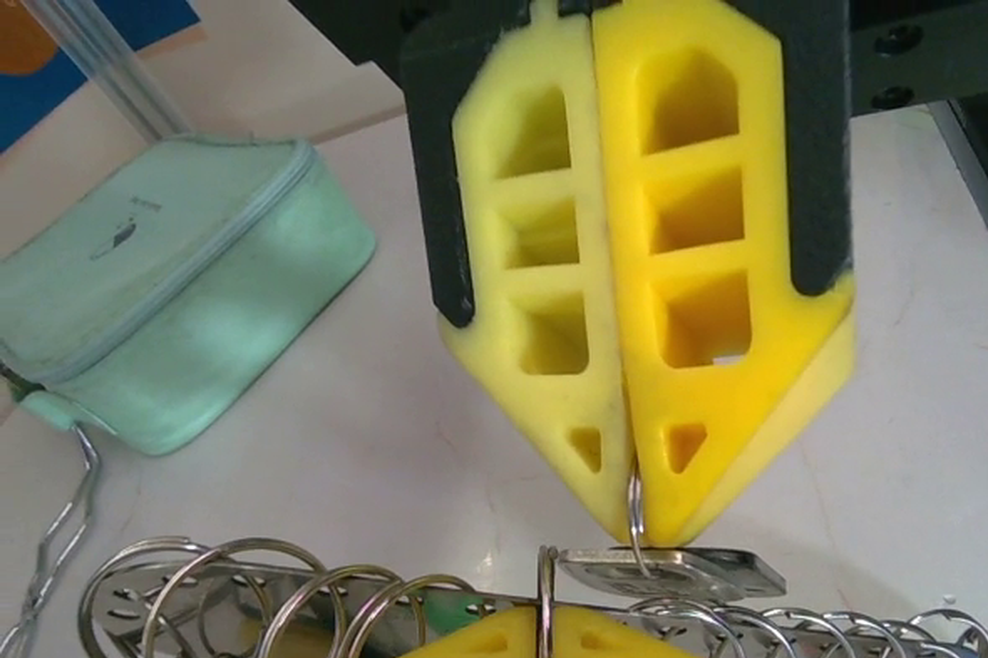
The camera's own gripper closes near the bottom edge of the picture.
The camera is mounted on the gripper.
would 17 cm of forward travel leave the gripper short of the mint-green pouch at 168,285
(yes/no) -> yes
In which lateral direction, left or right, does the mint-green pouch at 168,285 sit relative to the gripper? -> The answer is left.
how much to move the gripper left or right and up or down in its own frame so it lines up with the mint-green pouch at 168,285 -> You'd move 21.6 cm to the left and 3.1 cm down.
